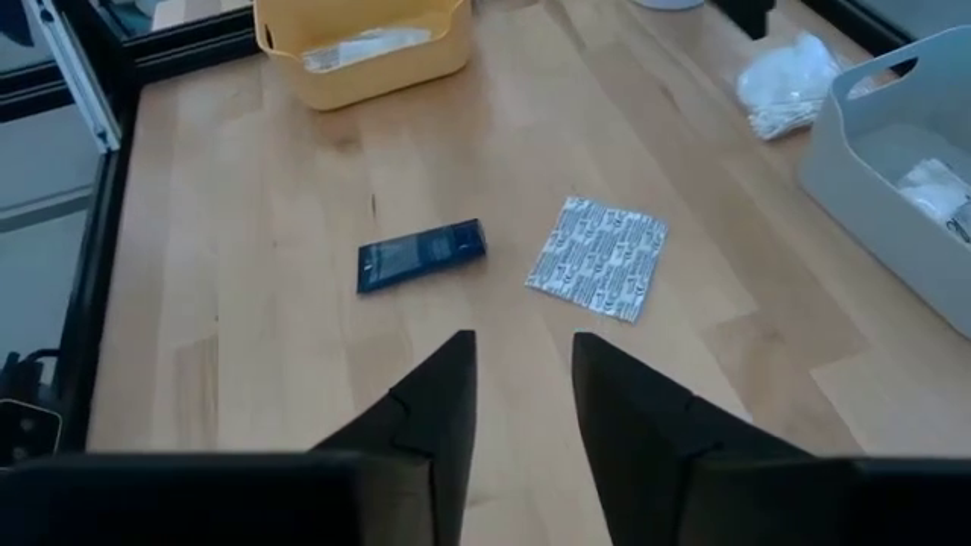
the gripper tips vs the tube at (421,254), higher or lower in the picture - Lower
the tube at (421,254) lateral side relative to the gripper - Left
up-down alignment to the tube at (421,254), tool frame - 0.06 meters down
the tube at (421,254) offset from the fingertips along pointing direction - 0.25 meters
